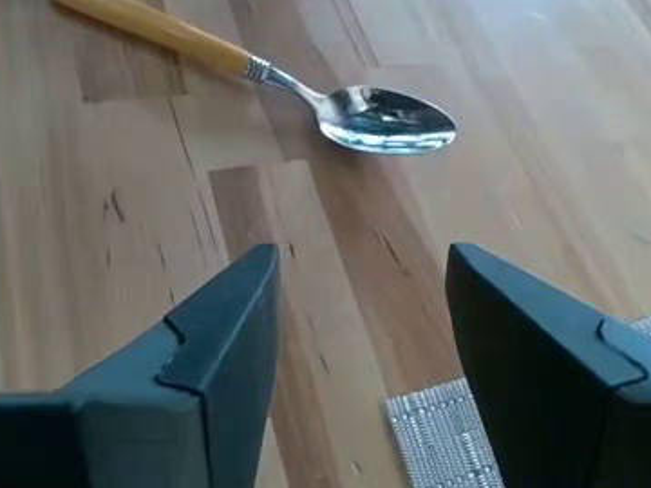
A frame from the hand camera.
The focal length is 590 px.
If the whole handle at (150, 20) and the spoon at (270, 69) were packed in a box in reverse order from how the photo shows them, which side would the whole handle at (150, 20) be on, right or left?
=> right
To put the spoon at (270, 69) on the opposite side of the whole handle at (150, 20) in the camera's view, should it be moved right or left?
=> left
